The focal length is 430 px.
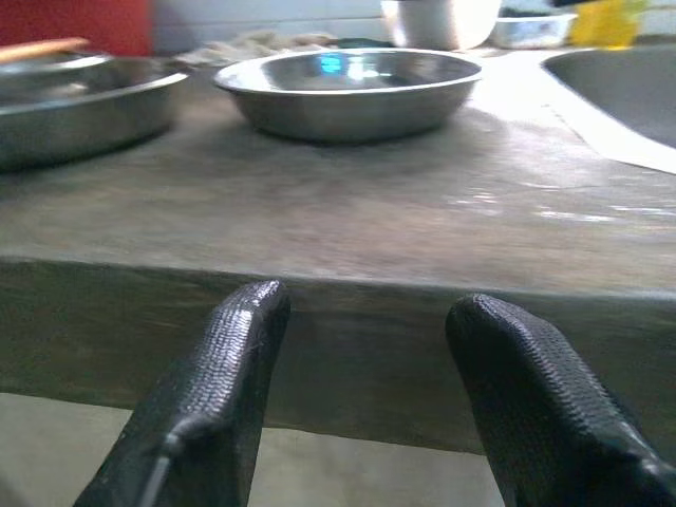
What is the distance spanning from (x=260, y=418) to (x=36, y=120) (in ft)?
0.630

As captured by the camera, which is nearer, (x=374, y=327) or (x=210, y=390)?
(x=210, y=390)

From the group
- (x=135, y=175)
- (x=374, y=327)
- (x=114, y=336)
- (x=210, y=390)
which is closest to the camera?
(x=210, y=390)

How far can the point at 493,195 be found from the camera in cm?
16.7

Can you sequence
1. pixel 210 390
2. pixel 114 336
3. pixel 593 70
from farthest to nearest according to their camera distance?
pixel 593 70
pixel 114 336
pixel 210 390

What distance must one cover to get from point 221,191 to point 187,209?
0.019 metres

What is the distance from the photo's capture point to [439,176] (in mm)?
185

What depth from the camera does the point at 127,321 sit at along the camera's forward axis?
5.74 inches

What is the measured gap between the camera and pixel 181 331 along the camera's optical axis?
143 millimetres

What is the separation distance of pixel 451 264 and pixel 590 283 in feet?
0.123

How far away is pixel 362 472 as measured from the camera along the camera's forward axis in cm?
19.8

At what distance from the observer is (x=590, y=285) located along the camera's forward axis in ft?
0.383

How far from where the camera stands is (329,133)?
22.1 centimetres

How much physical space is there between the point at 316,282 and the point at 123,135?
16.9 centimetres

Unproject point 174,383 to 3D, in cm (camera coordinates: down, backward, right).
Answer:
(1.9, -6.2, -2.5)

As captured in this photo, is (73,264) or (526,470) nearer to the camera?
(526,470)

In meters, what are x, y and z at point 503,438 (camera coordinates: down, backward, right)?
(0.033, -0.074, 0.028)

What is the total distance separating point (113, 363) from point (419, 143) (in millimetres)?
174

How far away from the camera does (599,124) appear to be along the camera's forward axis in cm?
24.1

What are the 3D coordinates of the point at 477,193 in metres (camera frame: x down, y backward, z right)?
(-0.022, -0.170, 0.053)

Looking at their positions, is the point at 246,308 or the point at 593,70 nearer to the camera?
the point at 246,308

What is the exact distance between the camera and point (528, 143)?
0.220 m

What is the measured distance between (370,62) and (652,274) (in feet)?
0.799
